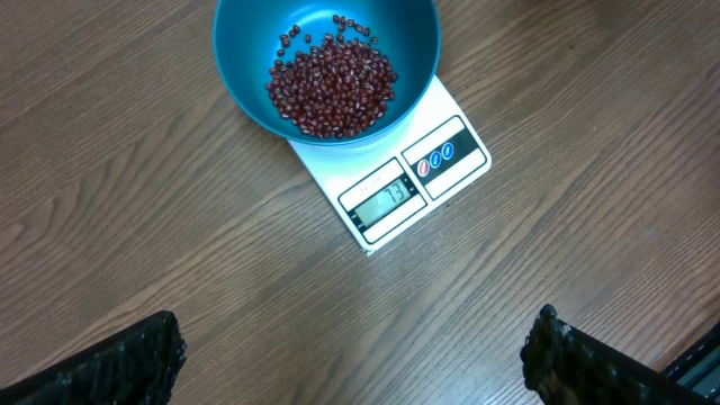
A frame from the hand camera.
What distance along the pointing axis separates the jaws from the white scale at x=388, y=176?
25.0 centimetres
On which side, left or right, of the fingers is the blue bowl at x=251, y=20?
left
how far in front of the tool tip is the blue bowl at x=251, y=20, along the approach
26.7 centimetres
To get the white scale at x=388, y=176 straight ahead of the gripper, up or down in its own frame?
down
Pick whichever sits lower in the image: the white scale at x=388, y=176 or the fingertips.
the fingertips
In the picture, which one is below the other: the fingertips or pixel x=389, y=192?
the fingertips
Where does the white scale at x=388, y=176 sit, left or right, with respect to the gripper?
right
